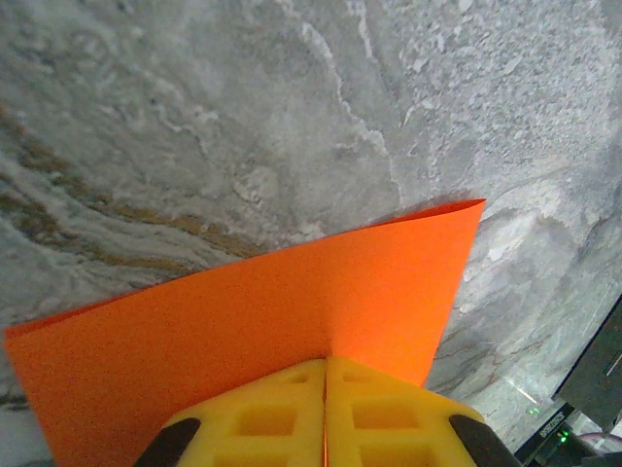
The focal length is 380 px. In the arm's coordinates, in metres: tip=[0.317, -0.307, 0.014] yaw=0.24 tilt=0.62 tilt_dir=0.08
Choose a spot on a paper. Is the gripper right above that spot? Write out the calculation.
Paper: pixel (254, 311)
Going straight down, the gripper lands at: (320, 377)
Error right in the image ≈ -0.016 m
Error up in the image ≈ 0.031 m
Image right, in the arm's axes = (cos(yaw), sin(yaw)) = (cos(0.24), sin(0.24)) = (0.971, 0.238)
Image up, in the arm's axes = (-sin(yaw), cos(yaw)) = (-0.238, 0.971)
Move = error right × image right + error up × image up = -0.016 × (0.971, 0.238) + 0.031 × (-0.238, 0.971) = (-0.023, 0.026) m
Target = tip + move = (0.317, -0.307) + (-0.023, 0.026) = (0.294, -0.281) m
Length of the move = √((-0.023)² + 0.026²) = 0.035 m
Lined up (within 0.02 m)? 0.035 ≥ 0.02, so no
